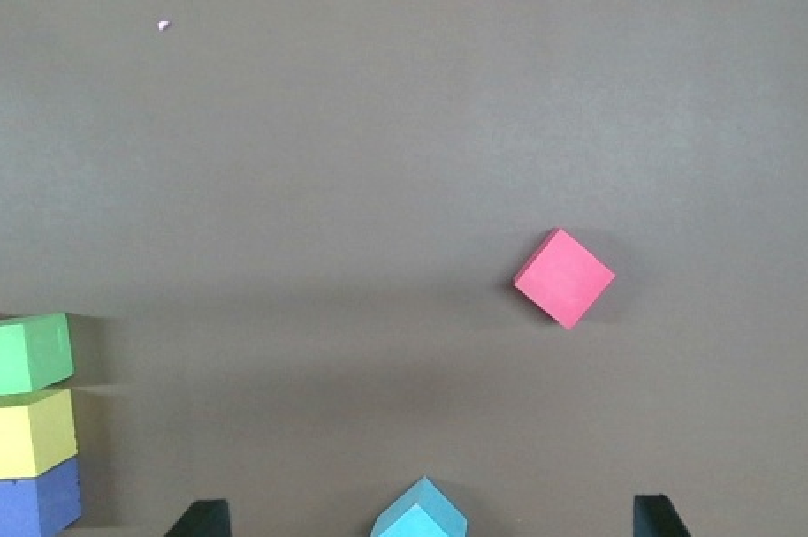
how far left right up down to get on the light blue block seen at (418, 536) Answer: Left: 3.7 cm, down: 22.1 cm.
How far back from the lens is the light blue block seen at (418, 536)? Answer: 57.3 cm.
